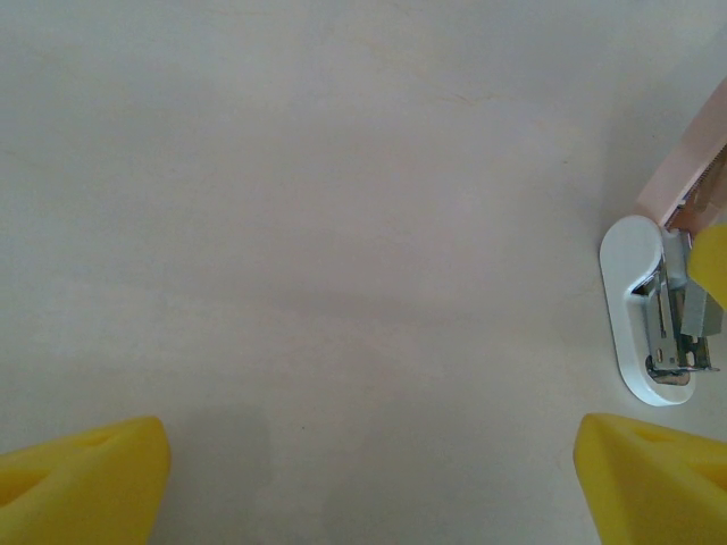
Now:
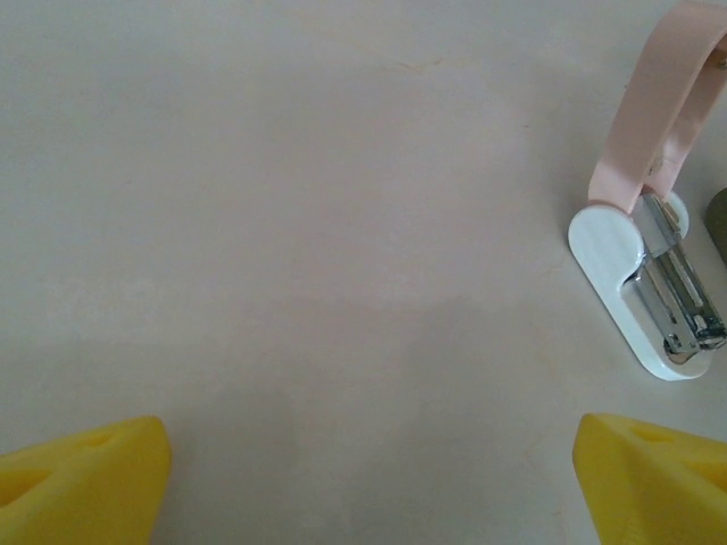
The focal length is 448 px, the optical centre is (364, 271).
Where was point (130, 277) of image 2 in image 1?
[211, 248]
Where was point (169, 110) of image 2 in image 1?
[254, 108]
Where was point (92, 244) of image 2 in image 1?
[181, 216]
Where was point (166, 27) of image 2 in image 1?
[256, 37]
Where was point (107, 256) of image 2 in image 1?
[193, 227]
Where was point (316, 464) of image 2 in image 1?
[363, 434]
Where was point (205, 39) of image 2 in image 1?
[288, 51]
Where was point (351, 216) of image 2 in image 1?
[406, 218]
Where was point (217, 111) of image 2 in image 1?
[295, 114]
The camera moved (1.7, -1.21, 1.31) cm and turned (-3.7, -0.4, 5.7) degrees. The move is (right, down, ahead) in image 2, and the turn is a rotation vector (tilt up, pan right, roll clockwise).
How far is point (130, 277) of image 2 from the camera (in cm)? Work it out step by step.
In image 1: (211, 248)
Lens distortion: small
Corrected for the turn = (211, 248) rotated by (3.7, 0.4, -5.7) degrees = (211, 234)
Parallax in x = 211 - 130 = 81 px
Pixels from centre = 211 - 364 = -153 px
Depth = (focal length * move right - pixels from centre * move ahead) / parallax = (448 * 1.7 - (-153) * 1.31) / 81 = (761.6 - (-200.43)) / 81 = 962.03 / 81 = 11.9 cm
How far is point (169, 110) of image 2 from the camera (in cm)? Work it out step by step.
In image 1: (254, 108)
Lens distortion: small
Corrected for the turn = (254, 108) rotated by (3.7, 0.4, -5.7) degrees = (237, 87)
Parallax in x = 237 - 169 = 68 px
Pixels from centre = 237 - 364 = -127 px
Depth = (focal length * move right - pixels from centre * move ahead) / parallax = (448 * 1.7 - (-127) * 1.31) / 68 = (761.6 - (-166.37)) / 68 = 927.97 / 68 = 13.6 cm
